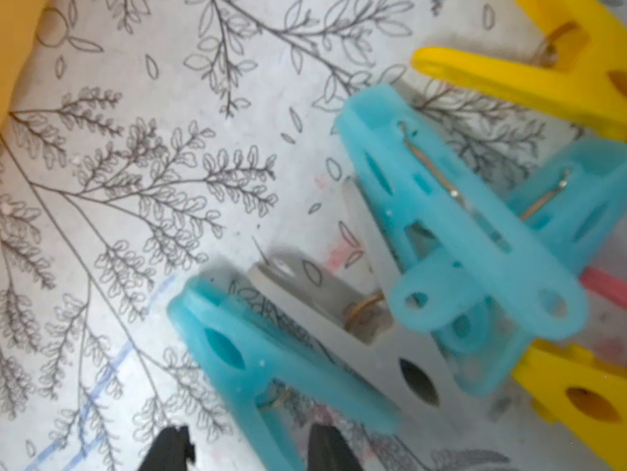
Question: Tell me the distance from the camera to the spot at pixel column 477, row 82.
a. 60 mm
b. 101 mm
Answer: b

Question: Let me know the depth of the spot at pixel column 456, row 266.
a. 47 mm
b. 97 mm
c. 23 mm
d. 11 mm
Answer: b

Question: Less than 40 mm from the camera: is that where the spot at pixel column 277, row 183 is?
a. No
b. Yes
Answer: a

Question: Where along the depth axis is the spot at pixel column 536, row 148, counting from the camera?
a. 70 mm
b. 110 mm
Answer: b

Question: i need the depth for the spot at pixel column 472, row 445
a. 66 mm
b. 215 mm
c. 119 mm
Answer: c

